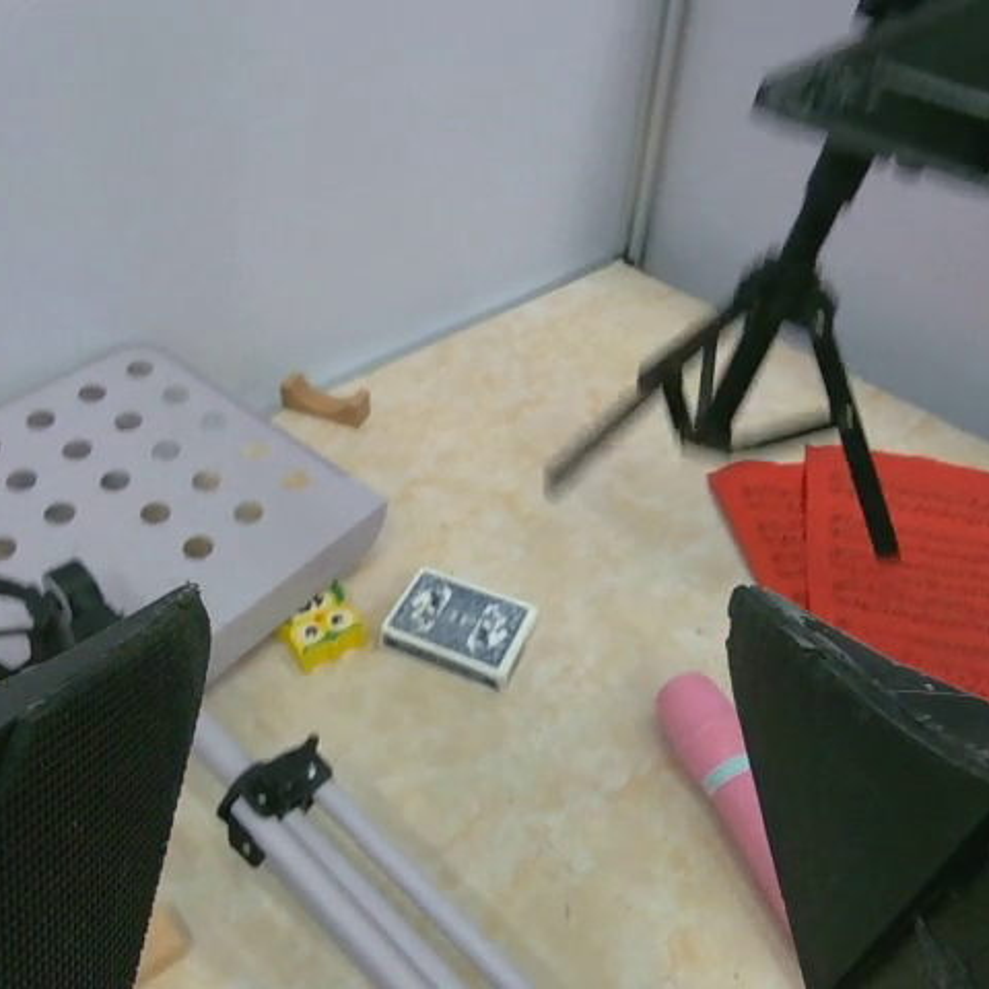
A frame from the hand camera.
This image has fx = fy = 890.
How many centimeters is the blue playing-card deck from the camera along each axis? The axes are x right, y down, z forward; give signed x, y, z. [-0.8, 8.8, 59.1]
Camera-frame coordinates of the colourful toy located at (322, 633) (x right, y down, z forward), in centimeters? [-9.5, 9.1, 58.4]
